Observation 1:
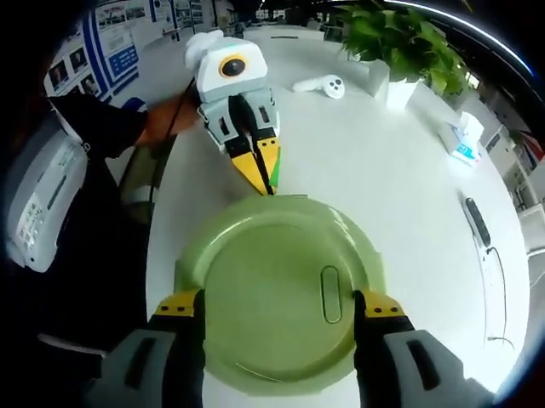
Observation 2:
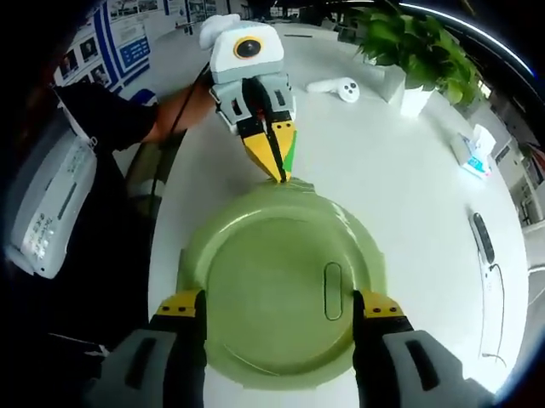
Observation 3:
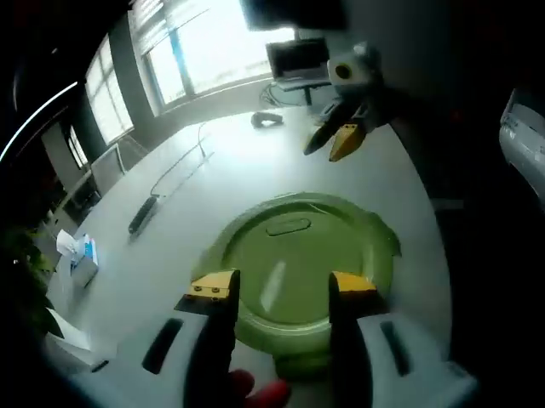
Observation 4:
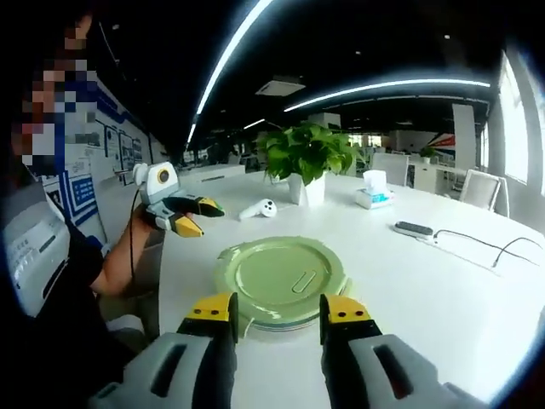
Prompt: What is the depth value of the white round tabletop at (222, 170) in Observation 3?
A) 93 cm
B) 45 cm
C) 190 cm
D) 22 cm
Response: B

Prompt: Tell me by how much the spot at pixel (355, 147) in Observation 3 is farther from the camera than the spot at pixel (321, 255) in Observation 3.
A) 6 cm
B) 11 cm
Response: A

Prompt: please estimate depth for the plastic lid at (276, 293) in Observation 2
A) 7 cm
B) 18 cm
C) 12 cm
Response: C

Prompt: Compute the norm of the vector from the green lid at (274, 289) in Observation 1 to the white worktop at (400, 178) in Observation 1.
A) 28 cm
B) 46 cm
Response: A

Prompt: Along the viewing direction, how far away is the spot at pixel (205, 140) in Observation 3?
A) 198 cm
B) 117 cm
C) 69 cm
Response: C

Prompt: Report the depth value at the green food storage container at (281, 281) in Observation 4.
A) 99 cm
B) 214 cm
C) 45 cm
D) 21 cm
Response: D

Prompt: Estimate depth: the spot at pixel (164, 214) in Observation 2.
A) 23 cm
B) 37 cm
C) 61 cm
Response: A

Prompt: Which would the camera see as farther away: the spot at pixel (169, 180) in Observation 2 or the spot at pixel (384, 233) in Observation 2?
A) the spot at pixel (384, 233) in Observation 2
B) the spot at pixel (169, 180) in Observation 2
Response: B

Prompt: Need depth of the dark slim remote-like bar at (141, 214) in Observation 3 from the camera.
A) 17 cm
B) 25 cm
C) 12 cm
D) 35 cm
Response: D

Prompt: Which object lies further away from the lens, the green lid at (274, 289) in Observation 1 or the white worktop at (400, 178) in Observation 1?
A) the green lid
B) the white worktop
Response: B

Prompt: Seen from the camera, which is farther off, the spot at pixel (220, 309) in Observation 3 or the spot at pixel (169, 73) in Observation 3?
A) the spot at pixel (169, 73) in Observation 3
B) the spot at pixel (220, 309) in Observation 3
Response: A

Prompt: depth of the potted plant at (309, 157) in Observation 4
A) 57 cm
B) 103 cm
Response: A

